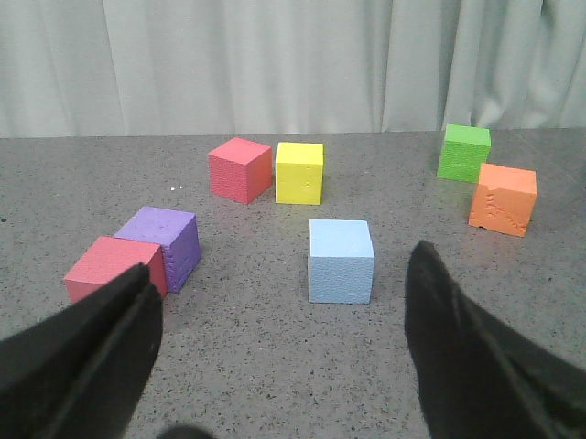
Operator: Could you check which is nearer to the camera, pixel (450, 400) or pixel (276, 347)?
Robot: pixel (450, 400)
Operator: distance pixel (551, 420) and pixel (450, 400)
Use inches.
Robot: ~1.1 inches
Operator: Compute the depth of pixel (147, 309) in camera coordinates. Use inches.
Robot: Roughly 3.9 inches.
